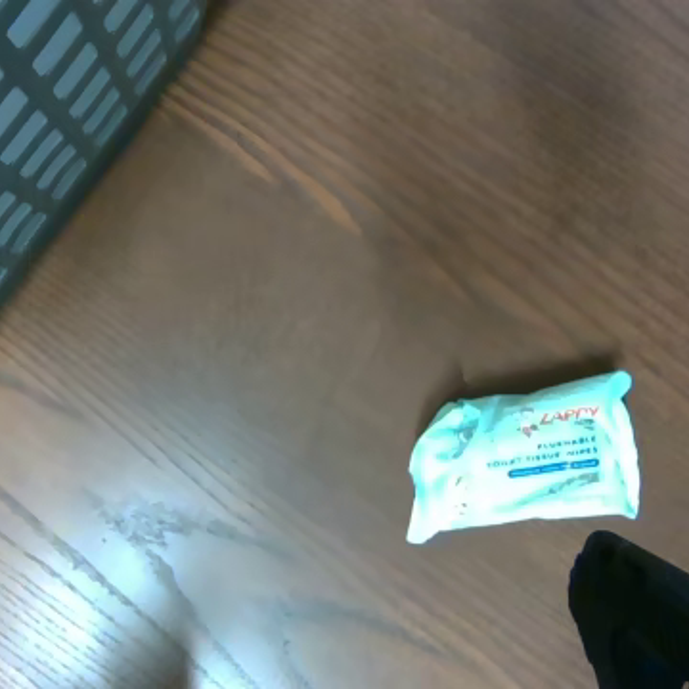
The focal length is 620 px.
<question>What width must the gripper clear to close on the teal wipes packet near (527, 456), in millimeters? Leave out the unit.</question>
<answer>69</answer>
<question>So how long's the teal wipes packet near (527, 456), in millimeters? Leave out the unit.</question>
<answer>121</answer>
